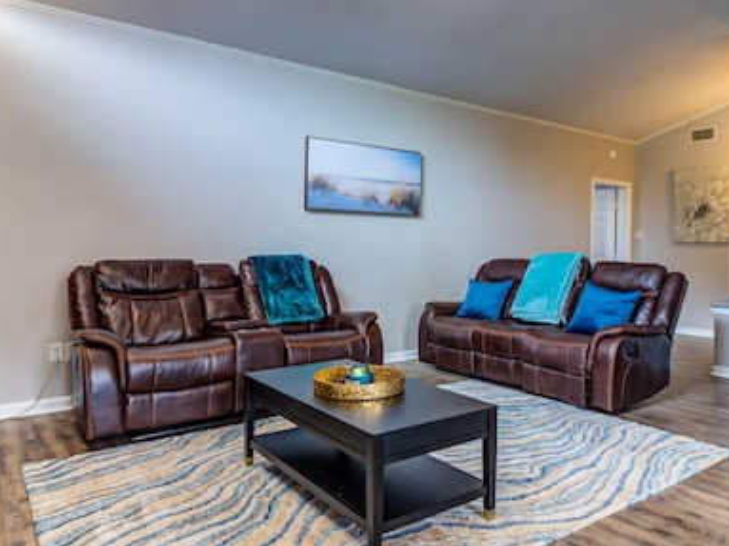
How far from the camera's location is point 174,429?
3.41 meters

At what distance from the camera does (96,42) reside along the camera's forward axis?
399cm

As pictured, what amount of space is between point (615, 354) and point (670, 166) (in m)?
4.47

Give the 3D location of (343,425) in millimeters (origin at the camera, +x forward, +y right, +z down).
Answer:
(2003, -59, 518)

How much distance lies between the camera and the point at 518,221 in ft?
20.0

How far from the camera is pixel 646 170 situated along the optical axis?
6980 millimetres

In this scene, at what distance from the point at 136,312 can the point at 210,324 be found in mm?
446

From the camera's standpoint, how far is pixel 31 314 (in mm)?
3845

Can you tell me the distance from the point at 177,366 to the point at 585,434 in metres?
2.23

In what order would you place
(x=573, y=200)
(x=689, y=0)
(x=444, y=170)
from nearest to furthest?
(x=689, y=0)
(x=444, y=170)
(x=573, y=200)

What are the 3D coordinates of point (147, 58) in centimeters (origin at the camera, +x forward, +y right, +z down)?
(416, -143, -146)

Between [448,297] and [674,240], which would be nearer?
[448,297]

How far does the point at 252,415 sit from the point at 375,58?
3.06 metres

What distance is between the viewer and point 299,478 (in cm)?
226

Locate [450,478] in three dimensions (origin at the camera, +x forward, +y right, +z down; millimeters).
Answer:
(2207, 340, 793)

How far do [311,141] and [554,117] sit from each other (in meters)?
2.92

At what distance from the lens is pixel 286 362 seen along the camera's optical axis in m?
3.59

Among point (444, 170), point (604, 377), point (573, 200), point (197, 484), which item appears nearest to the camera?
point (197, 484)

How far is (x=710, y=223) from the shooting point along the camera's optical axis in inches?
242

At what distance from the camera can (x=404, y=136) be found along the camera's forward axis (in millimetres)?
5275

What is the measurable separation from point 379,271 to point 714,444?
3064 millimetres

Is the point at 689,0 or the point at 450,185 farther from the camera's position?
the point at 450,185

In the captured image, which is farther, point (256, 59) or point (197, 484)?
point (256, 59)
